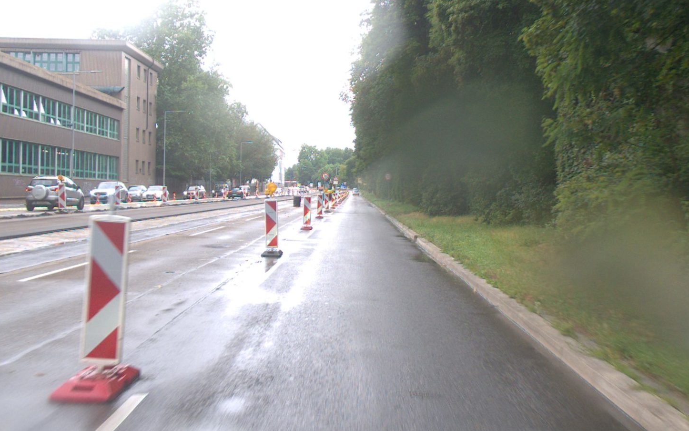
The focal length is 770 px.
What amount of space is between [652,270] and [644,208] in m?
0.99

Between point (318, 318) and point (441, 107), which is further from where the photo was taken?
point (441, 107)

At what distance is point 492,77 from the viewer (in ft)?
74.4

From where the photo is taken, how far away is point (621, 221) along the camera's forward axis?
1194cm

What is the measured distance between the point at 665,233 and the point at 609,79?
2.52 metres

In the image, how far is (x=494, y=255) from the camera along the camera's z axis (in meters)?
15.8

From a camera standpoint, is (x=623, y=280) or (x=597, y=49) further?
(x=597, y=49)

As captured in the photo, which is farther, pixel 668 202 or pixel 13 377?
pixel 668 202

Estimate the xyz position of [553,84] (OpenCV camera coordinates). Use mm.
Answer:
(3475, -2079, 12614)

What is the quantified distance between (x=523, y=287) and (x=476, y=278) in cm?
211

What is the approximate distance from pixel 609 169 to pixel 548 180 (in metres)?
10.5

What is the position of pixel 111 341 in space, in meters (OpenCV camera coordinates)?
(-1.76, 0.90, 5.92)

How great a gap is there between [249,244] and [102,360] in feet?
52.8

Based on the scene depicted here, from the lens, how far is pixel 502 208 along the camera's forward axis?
27.7m

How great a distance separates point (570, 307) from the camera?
879 centimetres

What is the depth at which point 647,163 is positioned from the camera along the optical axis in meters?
13.3

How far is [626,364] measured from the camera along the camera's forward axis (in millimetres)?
6192

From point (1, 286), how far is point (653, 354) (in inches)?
367

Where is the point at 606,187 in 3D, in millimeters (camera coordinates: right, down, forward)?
(5112, -515, 14808)

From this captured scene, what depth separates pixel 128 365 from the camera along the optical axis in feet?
19.3

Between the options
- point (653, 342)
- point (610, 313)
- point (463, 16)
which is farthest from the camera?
point (463, 16)

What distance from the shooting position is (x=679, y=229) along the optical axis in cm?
1083

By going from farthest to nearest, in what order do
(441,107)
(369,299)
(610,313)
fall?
(441,107), (369,299), (610,313)
